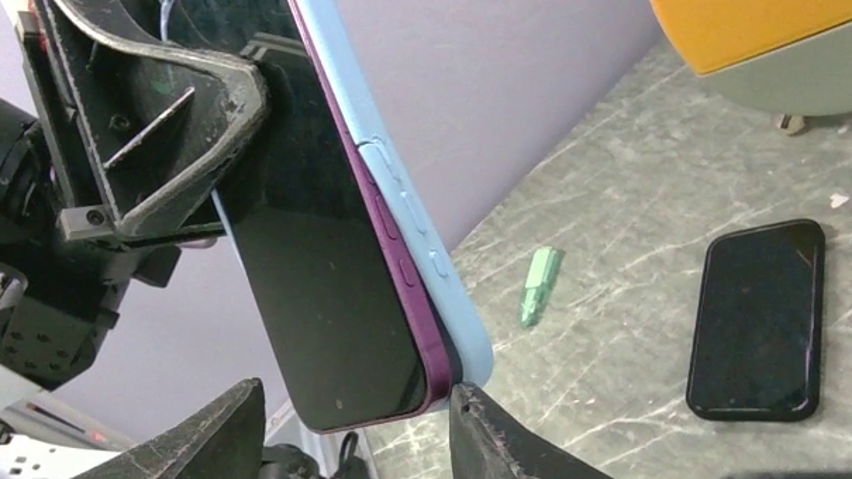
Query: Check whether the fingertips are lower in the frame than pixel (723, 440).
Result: no
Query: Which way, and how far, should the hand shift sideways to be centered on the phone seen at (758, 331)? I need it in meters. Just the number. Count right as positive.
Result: 0.256
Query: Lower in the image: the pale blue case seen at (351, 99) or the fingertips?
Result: the fingertips
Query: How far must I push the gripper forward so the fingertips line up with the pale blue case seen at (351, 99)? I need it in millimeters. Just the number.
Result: 60
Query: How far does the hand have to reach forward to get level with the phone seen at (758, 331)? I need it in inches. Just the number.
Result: 6.8
